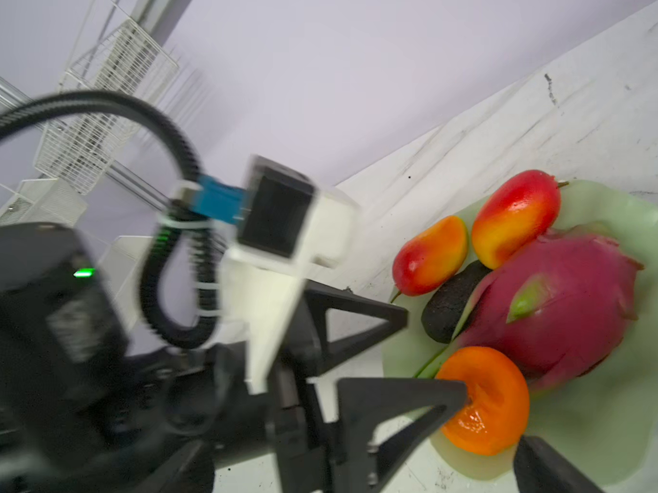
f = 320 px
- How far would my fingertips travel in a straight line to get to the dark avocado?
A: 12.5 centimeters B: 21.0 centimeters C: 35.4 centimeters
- B
